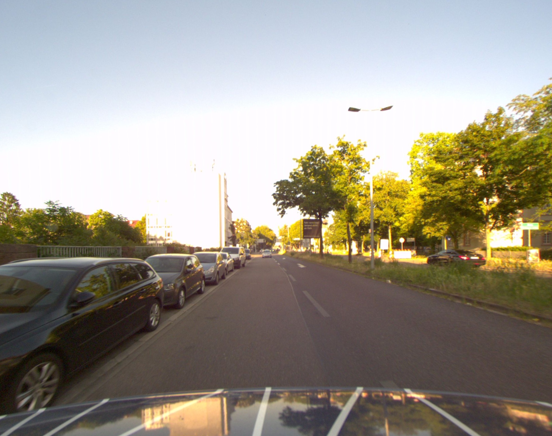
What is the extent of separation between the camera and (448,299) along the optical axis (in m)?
7.24

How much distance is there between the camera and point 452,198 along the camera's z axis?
86.3ft

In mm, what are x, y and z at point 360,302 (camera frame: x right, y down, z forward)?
(2435, 2450, 7658)

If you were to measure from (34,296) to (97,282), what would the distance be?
951mm

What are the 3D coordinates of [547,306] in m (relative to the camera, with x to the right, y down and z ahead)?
(5.25, 1.73, 5.23)

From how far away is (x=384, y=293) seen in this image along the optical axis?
9018mm

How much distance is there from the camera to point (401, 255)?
124 feet

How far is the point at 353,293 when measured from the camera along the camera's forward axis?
9.22 metres

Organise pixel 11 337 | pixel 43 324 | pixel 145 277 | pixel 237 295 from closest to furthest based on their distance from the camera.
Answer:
pixel 11 337, pixel 43 324, pixel 145 277, pixel 237 295

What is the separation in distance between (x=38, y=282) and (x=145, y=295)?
1.77 meters

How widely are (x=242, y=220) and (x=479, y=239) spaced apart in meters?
57.5

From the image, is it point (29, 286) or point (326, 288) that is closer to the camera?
point (29, 286)

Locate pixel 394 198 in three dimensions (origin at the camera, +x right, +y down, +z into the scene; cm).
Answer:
(2048, -310, 4843)

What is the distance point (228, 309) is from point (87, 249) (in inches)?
291

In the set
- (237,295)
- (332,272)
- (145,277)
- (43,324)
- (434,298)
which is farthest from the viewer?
(332,272)

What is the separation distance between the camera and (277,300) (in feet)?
27.4

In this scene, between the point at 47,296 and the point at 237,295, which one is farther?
the point at 237,295

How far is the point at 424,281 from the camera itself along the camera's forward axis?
928 cm

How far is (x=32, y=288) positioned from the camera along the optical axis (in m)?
3.78

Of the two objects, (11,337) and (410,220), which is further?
(410,220)

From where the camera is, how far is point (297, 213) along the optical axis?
2912 cm

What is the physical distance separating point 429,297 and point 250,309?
531 centimetres

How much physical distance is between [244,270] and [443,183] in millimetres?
19902
